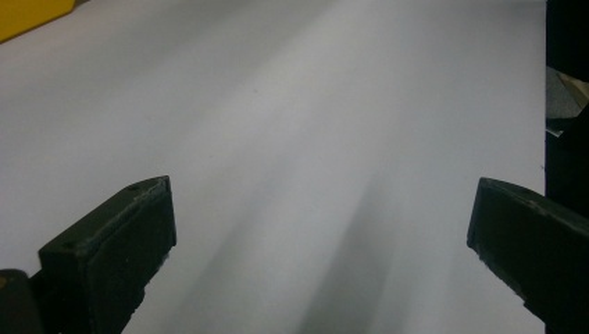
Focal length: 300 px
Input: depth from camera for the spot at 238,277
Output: 12.1 cm
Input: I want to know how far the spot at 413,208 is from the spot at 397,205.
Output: 0.8 cm
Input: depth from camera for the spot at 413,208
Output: 15.3 cm
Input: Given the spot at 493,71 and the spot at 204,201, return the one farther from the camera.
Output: the spot at 493,71
